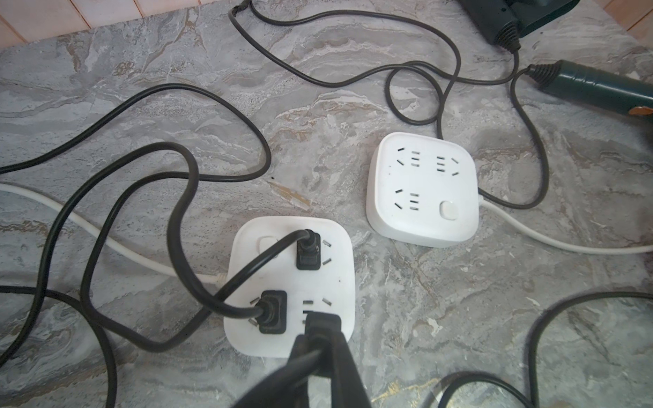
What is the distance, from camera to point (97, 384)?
0.162m

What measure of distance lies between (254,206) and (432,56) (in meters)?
0.290

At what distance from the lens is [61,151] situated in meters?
0.203

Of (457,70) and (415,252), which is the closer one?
(415,252)

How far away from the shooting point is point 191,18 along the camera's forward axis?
0.292m

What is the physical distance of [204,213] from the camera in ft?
0.697

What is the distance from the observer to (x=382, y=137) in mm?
262

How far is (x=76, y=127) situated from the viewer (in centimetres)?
22.7

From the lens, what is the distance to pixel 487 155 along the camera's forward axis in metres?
0.270

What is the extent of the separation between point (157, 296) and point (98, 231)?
0.076 m

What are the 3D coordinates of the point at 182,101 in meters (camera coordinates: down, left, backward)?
(-0.103, 0.154, -0.250)

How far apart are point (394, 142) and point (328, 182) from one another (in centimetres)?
7.2

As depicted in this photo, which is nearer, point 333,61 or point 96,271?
point 96,271

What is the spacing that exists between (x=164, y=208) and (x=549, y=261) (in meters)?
0.371

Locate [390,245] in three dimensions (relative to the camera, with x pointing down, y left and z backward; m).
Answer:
(0.037, -0.060, -0.222)

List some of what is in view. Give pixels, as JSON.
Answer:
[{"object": "black plug", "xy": [323, 321]}]

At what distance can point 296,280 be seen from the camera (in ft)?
0.568

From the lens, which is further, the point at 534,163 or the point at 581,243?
the point at 534,163
